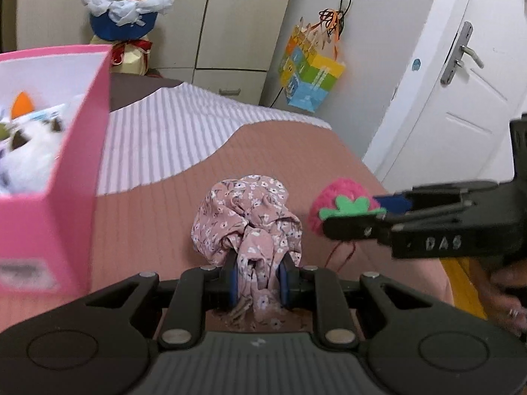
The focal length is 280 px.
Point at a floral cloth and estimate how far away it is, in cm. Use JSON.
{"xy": [244, 215], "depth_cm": 14.9}
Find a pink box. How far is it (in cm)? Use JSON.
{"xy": [21, 242], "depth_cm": 11.4}
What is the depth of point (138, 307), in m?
0.071
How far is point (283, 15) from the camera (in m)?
0.994
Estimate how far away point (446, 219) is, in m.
0.132
